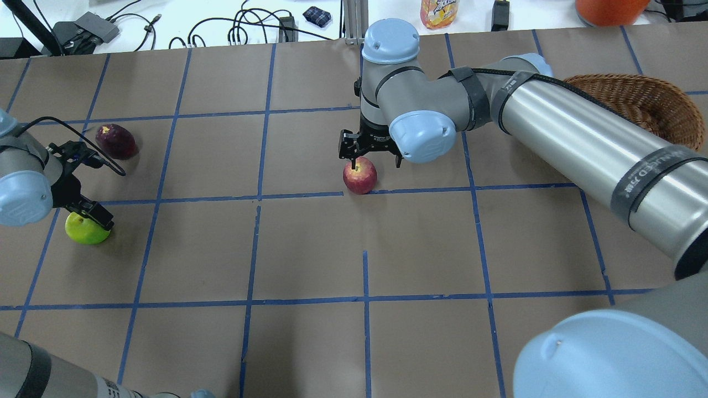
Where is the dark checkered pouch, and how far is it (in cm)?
(319, 17), 121.0 cm
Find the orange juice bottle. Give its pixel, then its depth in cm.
(435, 14), 114.7 cm
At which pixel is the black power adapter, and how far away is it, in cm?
(500, 9), 117.5 cm
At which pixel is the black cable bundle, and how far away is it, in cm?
(286, 24), 118.2 cm
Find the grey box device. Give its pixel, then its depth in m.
(105, 30), 1.228 m
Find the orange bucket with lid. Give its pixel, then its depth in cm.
(597, 13), 110.9 cm
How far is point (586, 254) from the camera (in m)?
0.80
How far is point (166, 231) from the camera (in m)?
0.87
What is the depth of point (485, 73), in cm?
49.6
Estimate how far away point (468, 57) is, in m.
1.03
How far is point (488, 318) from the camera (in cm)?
75.9
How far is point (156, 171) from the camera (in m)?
0.94
